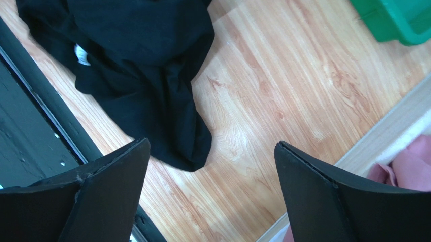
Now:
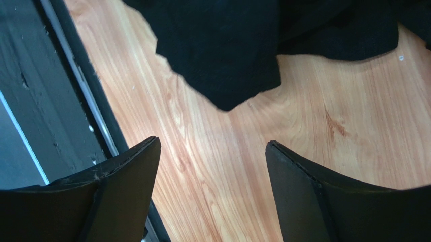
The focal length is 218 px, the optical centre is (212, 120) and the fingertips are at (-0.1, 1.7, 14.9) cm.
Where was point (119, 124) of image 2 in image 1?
[84, 127]
